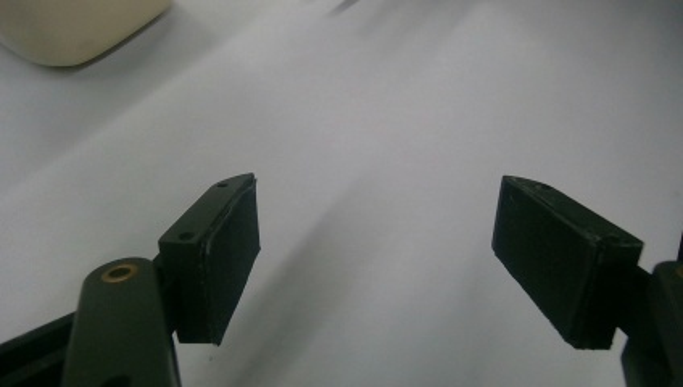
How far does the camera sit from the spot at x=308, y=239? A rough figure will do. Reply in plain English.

It's 15 centimetres away.

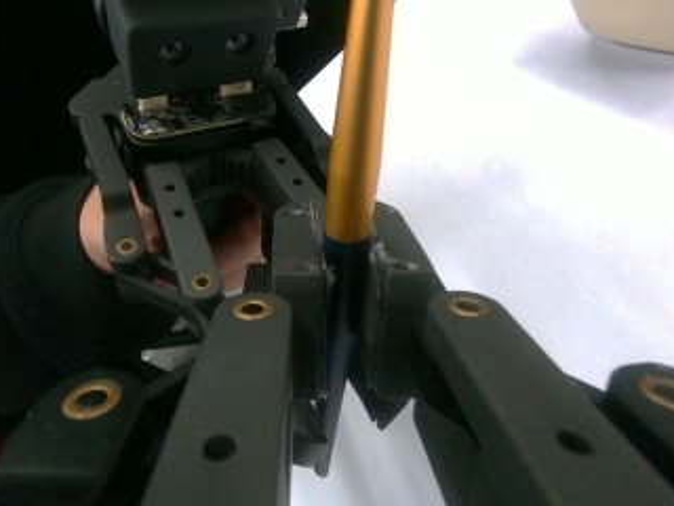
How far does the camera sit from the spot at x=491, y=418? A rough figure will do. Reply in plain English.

It's 6 centimetres away.

